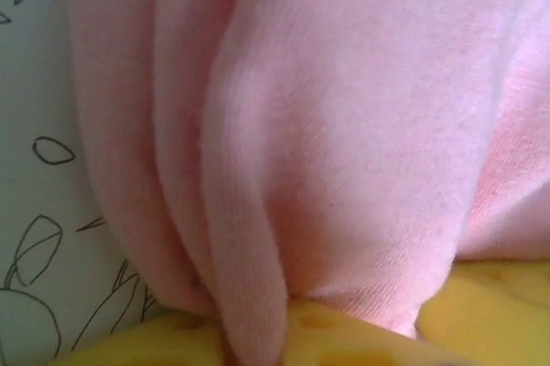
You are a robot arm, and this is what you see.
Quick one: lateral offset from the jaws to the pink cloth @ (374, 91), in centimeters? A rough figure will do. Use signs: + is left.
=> -2
